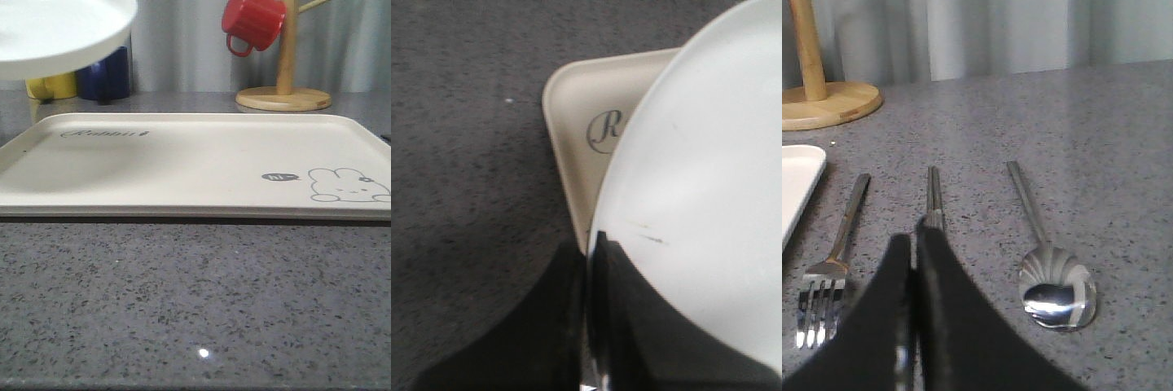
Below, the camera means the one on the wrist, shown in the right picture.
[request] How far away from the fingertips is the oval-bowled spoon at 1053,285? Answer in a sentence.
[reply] Distance from the claw tips to the oval-bowled spoon at 1053,285 is estimated at 16.3 centimeters.
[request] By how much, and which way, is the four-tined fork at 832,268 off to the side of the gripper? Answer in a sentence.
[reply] Relative to the jaws, the side-to-side position of the four-tined fork at 832,268 is 4.4 centimeters to the left.
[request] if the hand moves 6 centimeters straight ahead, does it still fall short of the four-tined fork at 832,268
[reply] Yes
